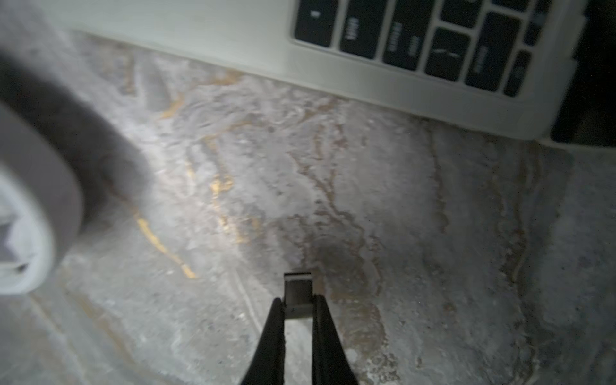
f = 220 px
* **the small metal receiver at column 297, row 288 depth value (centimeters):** 9.2
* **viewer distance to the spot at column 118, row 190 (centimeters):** 10.1
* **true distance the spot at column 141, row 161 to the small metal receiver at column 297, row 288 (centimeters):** 8.9
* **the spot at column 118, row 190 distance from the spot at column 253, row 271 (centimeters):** 7.4
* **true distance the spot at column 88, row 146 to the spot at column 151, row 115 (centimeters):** 3.2
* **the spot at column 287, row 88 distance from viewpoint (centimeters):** 9.6
